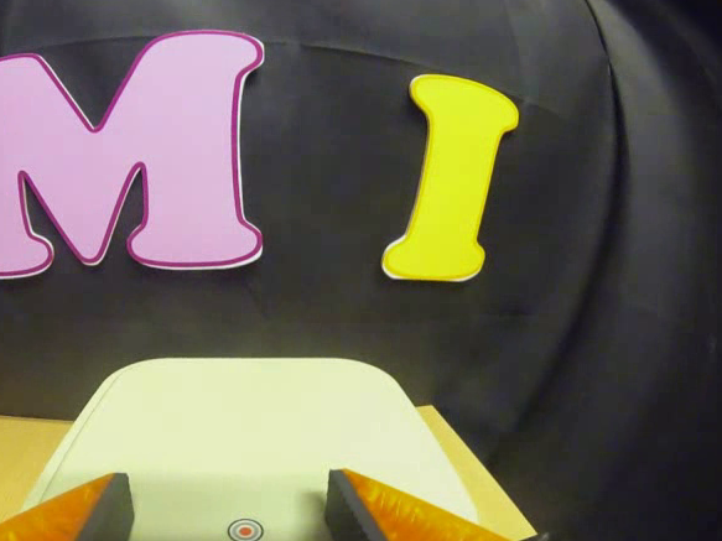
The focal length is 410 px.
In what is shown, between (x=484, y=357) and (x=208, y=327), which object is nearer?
(x=208, y=327)

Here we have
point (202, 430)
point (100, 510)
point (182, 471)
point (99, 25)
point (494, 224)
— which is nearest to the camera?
point (100, 510)

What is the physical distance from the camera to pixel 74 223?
1.091ft

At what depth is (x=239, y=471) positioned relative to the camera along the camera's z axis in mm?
151

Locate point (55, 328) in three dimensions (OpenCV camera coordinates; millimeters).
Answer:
(-368, 75, 376)

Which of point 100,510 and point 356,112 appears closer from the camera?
point 100,510

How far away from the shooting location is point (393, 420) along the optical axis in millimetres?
214

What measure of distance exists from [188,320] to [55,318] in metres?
0.172

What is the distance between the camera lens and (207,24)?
30.8 cm

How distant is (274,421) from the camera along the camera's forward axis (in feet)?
0.648

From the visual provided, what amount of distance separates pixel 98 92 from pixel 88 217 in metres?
0.153

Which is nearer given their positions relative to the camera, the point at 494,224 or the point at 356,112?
the point at 356,112

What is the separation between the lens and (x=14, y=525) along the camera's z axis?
0.185 ft

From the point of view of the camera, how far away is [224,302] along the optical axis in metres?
0.434

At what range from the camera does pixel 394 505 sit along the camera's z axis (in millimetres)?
114

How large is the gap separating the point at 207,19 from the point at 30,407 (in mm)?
673

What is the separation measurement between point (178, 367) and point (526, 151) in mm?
502

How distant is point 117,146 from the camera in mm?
320

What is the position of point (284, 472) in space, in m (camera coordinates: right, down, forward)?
(-0.029, 0.102, 0.156)

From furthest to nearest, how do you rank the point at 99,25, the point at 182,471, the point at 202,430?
1. the point at 99,25
2. the point at 202,430
3. the point at 182,471

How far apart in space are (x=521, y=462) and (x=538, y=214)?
0.542m

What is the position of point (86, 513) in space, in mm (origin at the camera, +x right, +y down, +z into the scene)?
(-78, 85, 78)

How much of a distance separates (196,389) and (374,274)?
297mm
